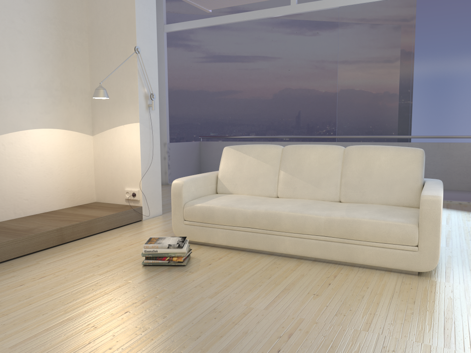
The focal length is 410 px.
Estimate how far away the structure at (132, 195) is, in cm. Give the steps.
Edge pixels: (125, 195), (140, 195)
Physical span ≈ 17.6 cm
Apparent span = 140 − 125 = 15 px
Depth = focal length × physical span / apparent span = 410 × 17.6 / 15 = 481.1 cm
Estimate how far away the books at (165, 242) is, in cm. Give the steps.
Edge pixels: (145, 243), (185, 243)
Physical span ≈ 30.8 cm
Apparent span = 185 − 145 = 40 px
Depth = focal length × physical span / apparent span = 410 × 30.8 / 40 = 315.7 cm
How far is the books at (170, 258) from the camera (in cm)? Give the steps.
Edge pixels: (144, 260), (191, 253)
Physical span ≈ 36.3 cm
Apparent span = √((191 − 144)² + (260 − 253)²) = 48 px
Depth = focal length × physical span / apparent span = 410 × 36.3 / 48 = 310.1 cm
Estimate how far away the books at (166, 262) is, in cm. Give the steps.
Edge pixels: (141, 264), (190, 258)
Physical span ≈ 37.4 cm
Apparent span = √((190 − 141)² + (264 − 258)²) = 49 px
Depth = focal length × physical span / apparent span = 410 × 37.4 / 49 = 312.9 cm
